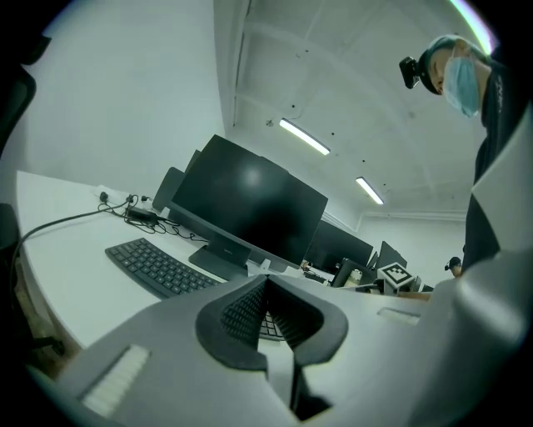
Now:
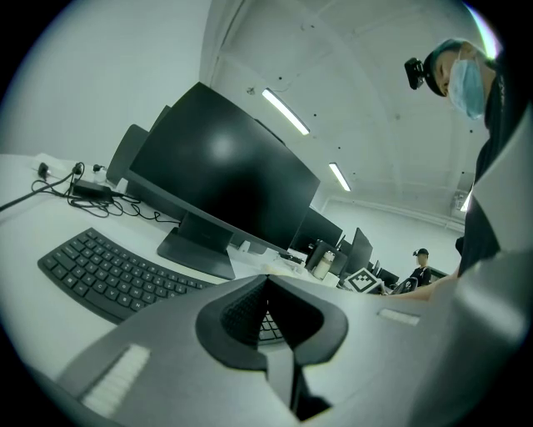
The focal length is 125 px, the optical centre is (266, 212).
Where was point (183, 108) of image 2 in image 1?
[209, 154]
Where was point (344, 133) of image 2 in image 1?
[365, 146]
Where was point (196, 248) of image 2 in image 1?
[221, 261]
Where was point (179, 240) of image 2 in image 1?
[206, 254]
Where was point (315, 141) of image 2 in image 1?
[338, 158]
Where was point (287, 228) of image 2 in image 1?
[299, 244]
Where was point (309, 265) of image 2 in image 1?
[335, 285]
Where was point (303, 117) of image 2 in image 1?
[321, 138]
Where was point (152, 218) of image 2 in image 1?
[188, 238]
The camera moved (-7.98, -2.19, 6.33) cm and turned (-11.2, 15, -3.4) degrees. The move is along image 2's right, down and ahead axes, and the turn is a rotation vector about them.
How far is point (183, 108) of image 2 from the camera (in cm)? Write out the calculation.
Match in image 1: (209, 154)
Lens distortion: too large to triangulate
Depth by eye ~ 23.5 cm
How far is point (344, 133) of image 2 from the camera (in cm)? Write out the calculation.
Match in image 1: (365, 146)
Lens distortion: too large to triangulate
Depth by eye ~ 239.2 cm
